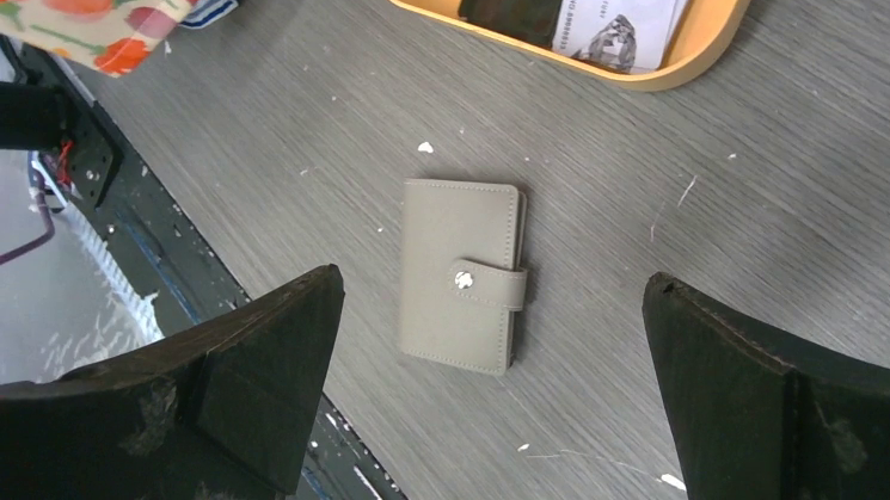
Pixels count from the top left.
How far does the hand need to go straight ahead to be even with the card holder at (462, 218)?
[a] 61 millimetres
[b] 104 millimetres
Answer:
b
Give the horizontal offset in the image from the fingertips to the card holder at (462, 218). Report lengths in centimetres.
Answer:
Left by 1.8 centimetres.
